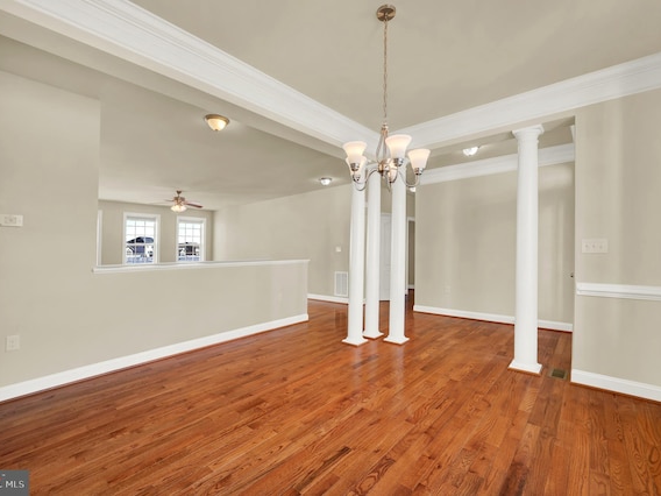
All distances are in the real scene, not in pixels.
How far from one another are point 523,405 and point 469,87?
2.85 meters

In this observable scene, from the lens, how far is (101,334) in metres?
2.98

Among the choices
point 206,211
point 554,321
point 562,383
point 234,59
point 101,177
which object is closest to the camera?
point 234,59

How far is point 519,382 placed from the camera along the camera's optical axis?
3.01 meters

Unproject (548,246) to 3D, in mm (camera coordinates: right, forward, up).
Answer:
(3425, 4969, 28)

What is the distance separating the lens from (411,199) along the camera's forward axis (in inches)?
331

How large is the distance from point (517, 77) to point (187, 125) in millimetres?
3568

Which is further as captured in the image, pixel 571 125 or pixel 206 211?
pixel 206 211

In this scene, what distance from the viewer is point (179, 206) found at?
25.6 feet

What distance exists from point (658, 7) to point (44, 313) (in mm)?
5130

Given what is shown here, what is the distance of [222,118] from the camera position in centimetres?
345

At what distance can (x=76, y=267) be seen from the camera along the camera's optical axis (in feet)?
9.29

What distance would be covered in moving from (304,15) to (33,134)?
99.6 inches

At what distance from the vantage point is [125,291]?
3.17 metres

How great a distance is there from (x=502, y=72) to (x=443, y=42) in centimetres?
77

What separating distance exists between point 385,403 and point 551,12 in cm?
301

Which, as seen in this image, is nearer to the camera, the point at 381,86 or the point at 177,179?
the point at 381,86

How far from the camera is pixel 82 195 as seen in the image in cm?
286

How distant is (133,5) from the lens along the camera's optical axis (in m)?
1.92

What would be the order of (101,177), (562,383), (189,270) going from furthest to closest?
(101,177), (189,270), (562,383)

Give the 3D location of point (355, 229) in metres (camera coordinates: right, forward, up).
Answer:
(0.34, 4.32, 0.25)

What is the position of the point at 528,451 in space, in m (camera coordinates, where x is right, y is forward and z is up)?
(1.24, 1.98, -1.28)

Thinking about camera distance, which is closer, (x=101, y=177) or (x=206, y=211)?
(x=101, y=177)
